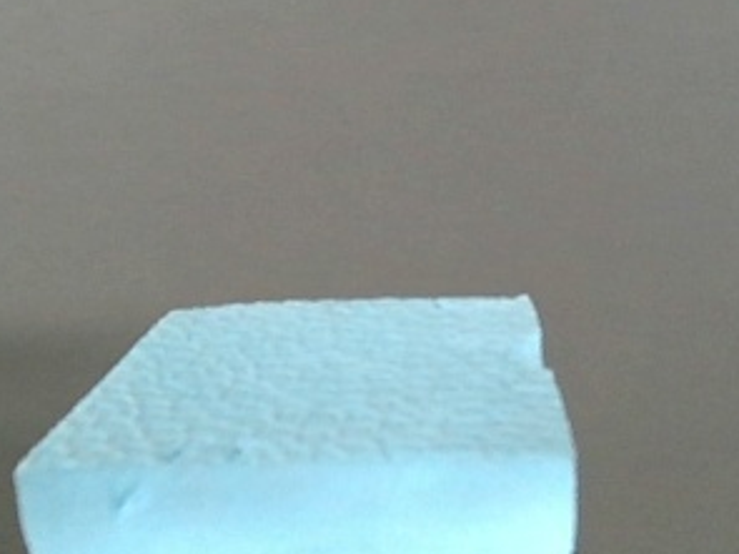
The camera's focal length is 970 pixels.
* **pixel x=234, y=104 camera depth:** 21.7 inches
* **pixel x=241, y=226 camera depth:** 22.4 inches
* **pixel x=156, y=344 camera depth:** 5.8 inches
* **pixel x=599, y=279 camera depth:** 21.7 inches
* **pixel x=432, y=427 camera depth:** 4.8 inches
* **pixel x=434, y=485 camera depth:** 4.5 inches
